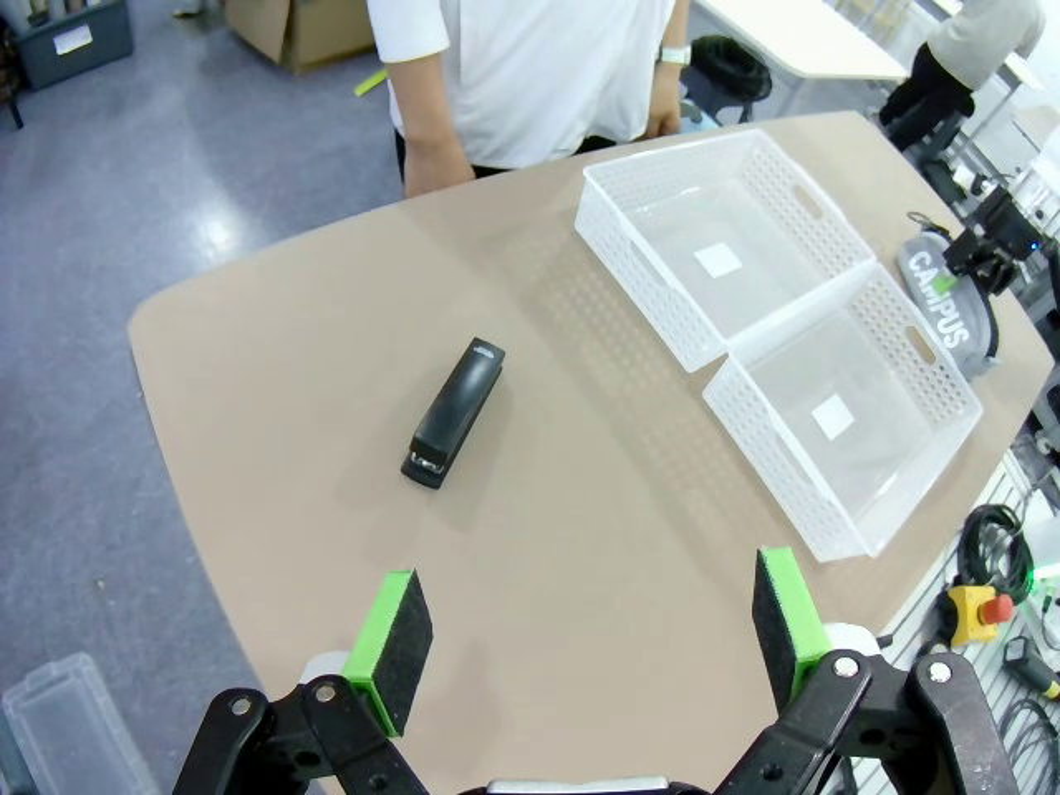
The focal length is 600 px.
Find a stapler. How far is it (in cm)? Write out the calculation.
Pixel: (456, 413)
Endpoints: (415, 481), (489, 342)
Span in the image = sqrt((489 - 415)^2 + (481 - 342)^2) = 157 px
True span ≈ 12.0 cm
Distance = focal length * true span / span in the image = 600 * 12.0 / 157 = 45.9 cm
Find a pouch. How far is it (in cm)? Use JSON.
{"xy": [944, 308], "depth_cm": 66.3}
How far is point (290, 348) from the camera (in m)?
0.465
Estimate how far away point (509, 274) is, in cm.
54.8
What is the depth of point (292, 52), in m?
1.860
